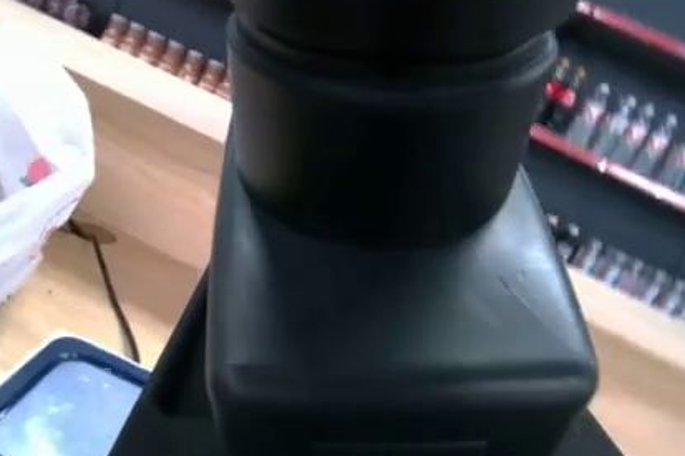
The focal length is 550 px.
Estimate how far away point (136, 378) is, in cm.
27.3
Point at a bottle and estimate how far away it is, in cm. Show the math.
Location: (586, 123)
Endpoints: (574, 144), (604, 84)
Size in the image = sqrt((604 - 574)**2 + (144 - 84)**2) = 67 px
Physical size ~ 21.9 cm
Depth = focal length * physical size / size in the image = 550 * 21.9 / 67 = 179.8 cm
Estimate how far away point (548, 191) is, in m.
1.834
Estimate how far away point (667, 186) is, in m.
1.762
